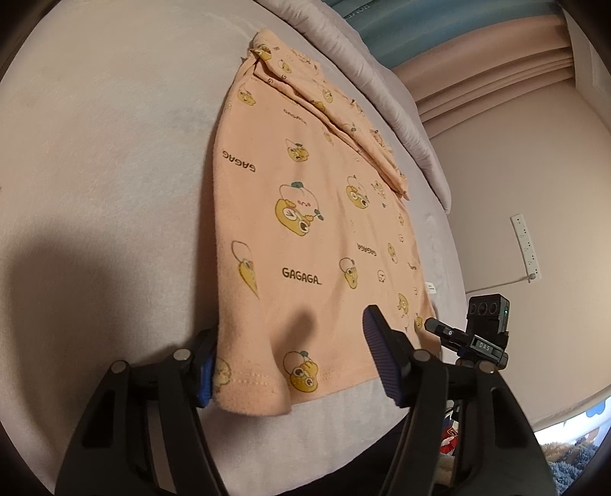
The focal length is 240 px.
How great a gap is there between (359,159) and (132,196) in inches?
11.17

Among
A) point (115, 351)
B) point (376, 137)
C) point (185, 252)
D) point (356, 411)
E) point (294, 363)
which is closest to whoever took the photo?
point (115, 351)

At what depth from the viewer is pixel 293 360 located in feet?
0.403

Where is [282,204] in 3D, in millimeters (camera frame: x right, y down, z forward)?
(-16, -31, 160)

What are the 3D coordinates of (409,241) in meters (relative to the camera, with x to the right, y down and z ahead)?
(0.168, -0.014, 0.355)

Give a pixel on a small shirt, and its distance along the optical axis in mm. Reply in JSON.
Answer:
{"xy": [306, 237], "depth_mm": 167}

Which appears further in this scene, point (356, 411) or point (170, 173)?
point (356, 411)

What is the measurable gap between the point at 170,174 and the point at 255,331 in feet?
0.300

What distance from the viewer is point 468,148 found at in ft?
4.153

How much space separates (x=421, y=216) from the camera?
0.505 meters

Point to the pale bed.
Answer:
(96, 153)

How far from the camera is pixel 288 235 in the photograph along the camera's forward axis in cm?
15.4

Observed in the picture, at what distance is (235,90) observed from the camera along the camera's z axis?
0.520ft

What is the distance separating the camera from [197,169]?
0.119 metres

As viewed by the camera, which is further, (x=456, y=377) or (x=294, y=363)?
(x=294, y=363)

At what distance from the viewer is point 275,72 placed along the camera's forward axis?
20.3cm

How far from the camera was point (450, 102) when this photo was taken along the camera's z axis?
3.901ft

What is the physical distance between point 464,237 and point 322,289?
142.6 centimetres

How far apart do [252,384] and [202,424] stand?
1.51 inches
